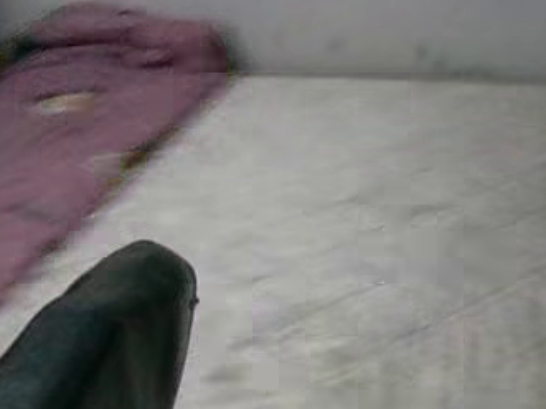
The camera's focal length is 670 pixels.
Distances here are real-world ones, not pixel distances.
The straight-line distance between point (464,200) and point (327,347) is 0.356 m.
Point (362,366) sits 0.658 m from the camera.
Point (353,238) is at a depth of 0.867 m.
In camera coordinates, point (327,347) has a depth of 0.689 m.
